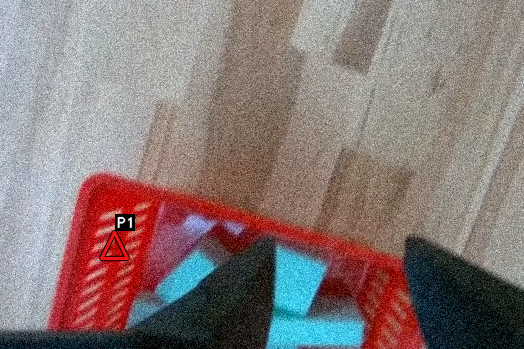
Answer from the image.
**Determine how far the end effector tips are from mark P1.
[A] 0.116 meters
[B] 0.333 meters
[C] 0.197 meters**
[A] 0.116 meters

